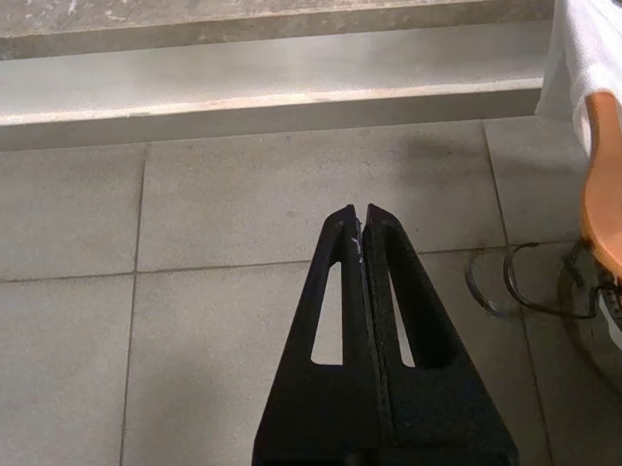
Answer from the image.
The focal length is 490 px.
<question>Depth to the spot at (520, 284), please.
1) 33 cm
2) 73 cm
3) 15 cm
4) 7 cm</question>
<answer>2</answer>
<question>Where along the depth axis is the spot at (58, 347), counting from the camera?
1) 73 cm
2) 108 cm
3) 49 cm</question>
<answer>1</answer>
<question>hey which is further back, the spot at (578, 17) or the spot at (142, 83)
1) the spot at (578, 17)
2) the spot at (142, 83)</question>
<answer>2</answer>
